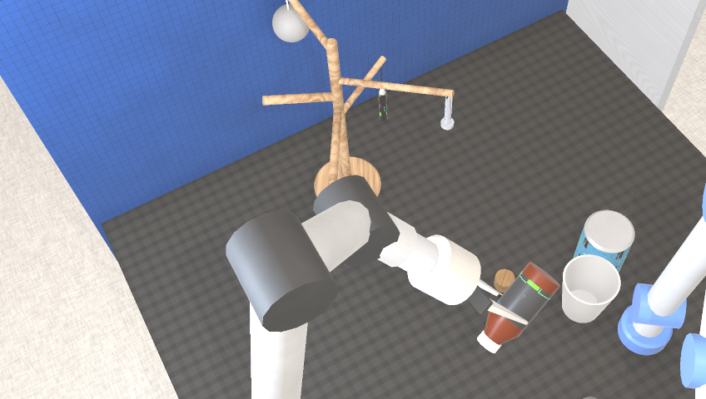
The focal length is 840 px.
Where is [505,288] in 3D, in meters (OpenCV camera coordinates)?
(0.240, 0.140, 1.314)

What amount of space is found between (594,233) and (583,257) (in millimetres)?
40

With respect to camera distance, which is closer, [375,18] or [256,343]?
[256,343]

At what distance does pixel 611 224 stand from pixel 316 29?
524 millimetres

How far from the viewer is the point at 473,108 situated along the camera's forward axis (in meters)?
1.52

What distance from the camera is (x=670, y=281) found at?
1073mm

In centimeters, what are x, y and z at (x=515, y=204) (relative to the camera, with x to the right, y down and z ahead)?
(27.4, 0.9, 141.1)

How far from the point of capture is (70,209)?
2571 mm

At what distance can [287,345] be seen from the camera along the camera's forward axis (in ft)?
2.47

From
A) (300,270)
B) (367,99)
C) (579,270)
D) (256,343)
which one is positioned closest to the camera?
(300,270)

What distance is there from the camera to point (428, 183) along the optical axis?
56.84 inches

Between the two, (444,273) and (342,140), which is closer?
(444,273)

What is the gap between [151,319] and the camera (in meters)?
1.34

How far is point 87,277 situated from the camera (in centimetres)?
244.1

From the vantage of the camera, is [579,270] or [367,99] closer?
[579,270]

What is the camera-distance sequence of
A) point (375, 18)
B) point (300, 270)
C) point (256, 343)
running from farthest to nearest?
point (375, 18), point (256, 343), point (300, 270)

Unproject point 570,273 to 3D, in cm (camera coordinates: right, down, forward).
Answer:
(33.0, 11.3, 127.1)

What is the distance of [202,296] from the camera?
1.35 meters

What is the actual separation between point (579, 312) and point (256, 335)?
653mm

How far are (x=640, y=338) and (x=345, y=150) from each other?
532 mm

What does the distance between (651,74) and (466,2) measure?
1.05 metres

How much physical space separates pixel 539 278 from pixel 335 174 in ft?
1.02

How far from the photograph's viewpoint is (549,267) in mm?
1345
